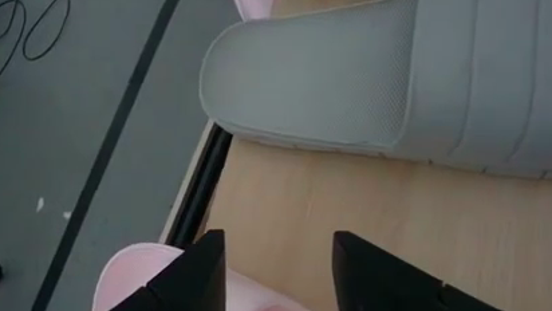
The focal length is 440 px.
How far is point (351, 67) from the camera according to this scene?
25.1 centimetres

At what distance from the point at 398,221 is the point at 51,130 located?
194.9cm

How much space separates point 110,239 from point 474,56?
1574 mm

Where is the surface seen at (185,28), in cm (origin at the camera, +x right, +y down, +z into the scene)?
(-37.1, -51.3, 176.6)

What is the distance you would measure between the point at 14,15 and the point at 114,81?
3.215 ft

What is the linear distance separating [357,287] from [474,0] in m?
0.164

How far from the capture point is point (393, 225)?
0.240 m

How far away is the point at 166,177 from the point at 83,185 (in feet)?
1.321

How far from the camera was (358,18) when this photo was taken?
25.9cm

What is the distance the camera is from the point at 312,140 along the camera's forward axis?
0.246 metres

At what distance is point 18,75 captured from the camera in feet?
6.851

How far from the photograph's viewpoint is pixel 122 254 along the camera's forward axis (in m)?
0.262

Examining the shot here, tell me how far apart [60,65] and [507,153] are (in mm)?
2158

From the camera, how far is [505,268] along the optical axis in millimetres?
215

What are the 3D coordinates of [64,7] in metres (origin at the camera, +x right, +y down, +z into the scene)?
(-1.064, -0.746, 2.135)

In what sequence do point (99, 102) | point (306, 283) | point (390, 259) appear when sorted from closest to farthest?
point (390, 259), point (306, 283), point (99, 102)

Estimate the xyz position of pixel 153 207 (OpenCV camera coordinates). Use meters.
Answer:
(-0.444, 0.187, 1.530)

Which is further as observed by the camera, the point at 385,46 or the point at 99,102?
the point at 99,102

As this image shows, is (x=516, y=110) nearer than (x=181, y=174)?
Yes

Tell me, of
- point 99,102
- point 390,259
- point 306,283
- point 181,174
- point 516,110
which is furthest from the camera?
point 99,102

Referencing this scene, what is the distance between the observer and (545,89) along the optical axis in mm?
184

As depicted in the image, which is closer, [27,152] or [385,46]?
[385,46]

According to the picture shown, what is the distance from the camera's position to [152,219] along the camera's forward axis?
151.7 cm
